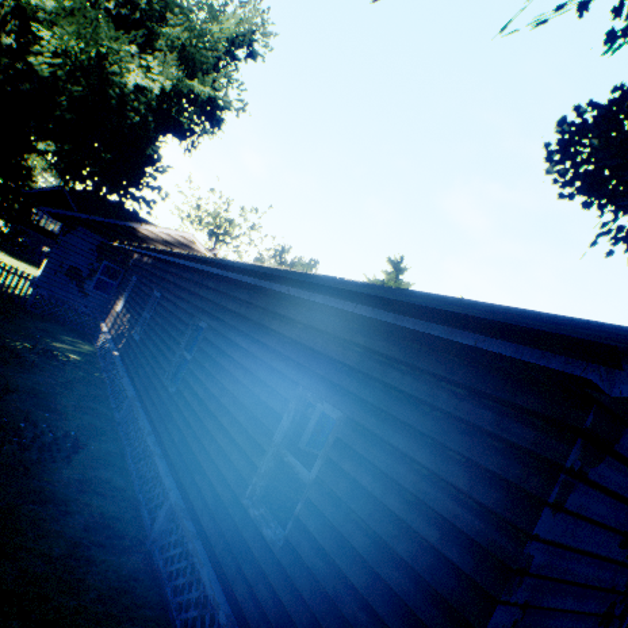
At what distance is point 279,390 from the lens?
5614mm

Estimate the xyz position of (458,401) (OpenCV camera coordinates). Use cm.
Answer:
(116, 72, 348)

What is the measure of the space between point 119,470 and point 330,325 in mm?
6319

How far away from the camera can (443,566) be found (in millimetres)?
2962

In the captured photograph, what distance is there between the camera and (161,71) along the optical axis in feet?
105

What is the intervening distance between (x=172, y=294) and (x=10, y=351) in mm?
5560

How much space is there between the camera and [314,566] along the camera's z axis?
385 centimetres

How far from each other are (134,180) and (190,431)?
32.9 metres

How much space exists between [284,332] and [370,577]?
3.47 metres

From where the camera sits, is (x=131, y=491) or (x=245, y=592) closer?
(x=245, y=592)

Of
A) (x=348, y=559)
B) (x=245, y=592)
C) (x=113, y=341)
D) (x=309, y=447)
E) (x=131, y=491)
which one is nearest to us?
(x=348, y=559)

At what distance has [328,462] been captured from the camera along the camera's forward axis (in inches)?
170

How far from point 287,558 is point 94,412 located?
29.7ft

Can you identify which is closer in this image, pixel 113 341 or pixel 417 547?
pixel 417 547

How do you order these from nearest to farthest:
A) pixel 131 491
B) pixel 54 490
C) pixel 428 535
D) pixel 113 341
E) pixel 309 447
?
pixel 428 535 → pixel 54 490 → pixel 131 491 → pixel 309 447 → pixel 113 341

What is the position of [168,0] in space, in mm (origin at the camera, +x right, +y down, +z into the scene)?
(-11707, -24868, 36467)

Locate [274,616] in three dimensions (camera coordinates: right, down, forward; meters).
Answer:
(-0.39, 2.93, 3.96)

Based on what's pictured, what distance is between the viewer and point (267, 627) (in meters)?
3.96

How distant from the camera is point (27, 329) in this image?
53.5 feet

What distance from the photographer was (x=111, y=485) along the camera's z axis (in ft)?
26.4

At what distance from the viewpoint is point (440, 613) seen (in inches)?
111

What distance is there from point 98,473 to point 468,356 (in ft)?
25.8

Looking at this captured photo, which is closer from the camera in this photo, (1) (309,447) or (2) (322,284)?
(2) (322,284)
